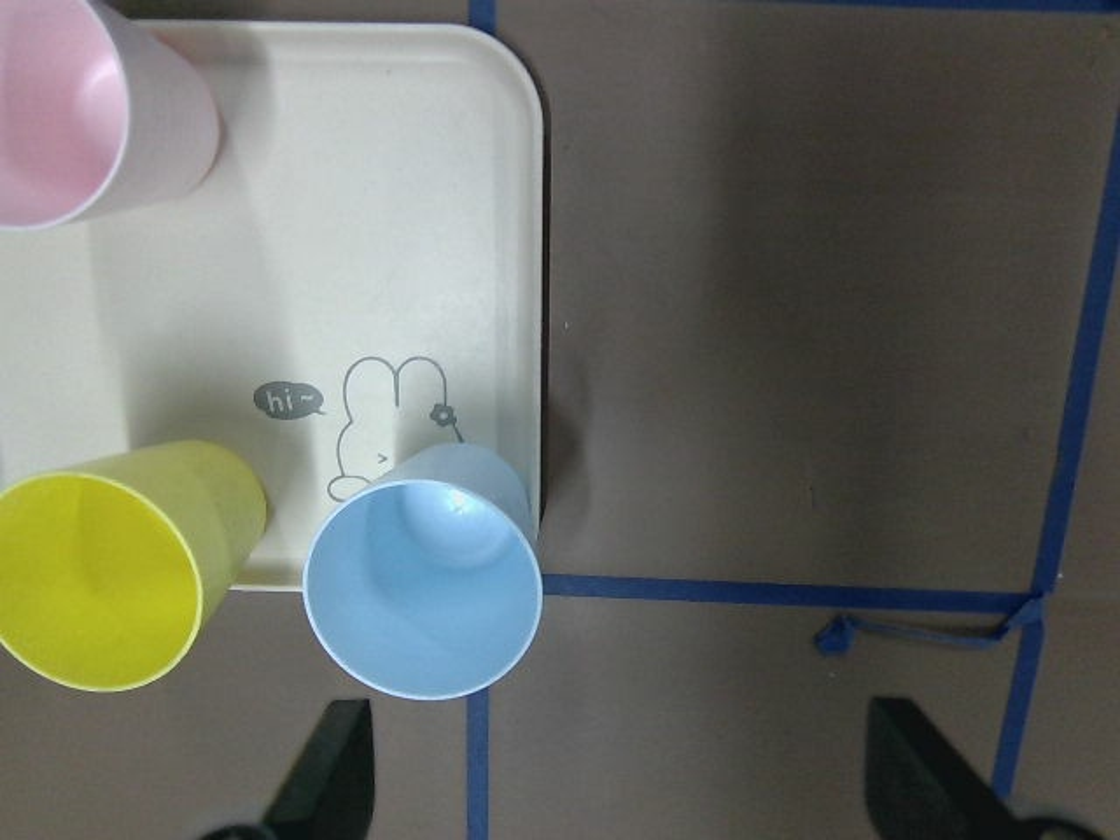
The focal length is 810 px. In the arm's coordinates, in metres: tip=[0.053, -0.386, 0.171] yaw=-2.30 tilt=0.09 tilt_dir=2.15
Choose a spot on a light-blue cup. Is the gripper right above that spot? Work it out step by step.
Light-blue cup: pixel (422, 573)
Going straight down, the gripper lands at: (607, 474)
Gap right in the image ≈ -0.075 m
Gap up in the image ≈ -0.033 m
Image right, in the arm's axes = (cos(yaw), sin(yaw)) = (cos(-2.30), sin(-2.30)) = (-0.666, -0.746)
Image up, in the arm's axes = (-sin(yaw), cos(yaw)) = (0.746, -0.666)
Move = gap right × image right + gap up × image up = -0.075 × (-0.666, -0.746) + (-0.033) × (0.746, -0.666) = (0.025, 0.078) m
Target = tip + move = (0.053, -0.386) + (0.025, 0.078) = (0.078, -0.308) m
Distance to move = √(0.025² + 0.078²) = 0.082 m
Lined up (within 0.02 m)? 0.082 ≥ 0.02, so no
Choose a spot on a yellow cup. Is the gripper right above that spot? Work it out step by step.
Yellow cup: pixel (126, 546)
Going straight down, the gripper lands at: (607, 474)
Gap right in the image ≈ -0.183 m
Gap up in the image ≈ -0.016 m
Image right, in the arm's axes = (cos(yaw), sin(yaw)) = (cos(-2.30), sin(-2.30)) = (-0.666, -0.746)
Image up, in the arm's axes = (-sin(yaw), cos(yaw)) = (0.746, -0.666)
Move = gap right × image right + gap up × image up = -0.183 × (-0.666, -0.746) + (-0.016) × (0.746, -0.666) = (0.110, 0.147) m
Target = tip + move = (0.053, -0.386) + (0.110, 0.147) = (0.163, -0.239) m
Distance to move = √(0.110² + 0.147²) = 0.184 m
Lined up (within 0.02 m)? 0.184 ≥ 0.02, so no
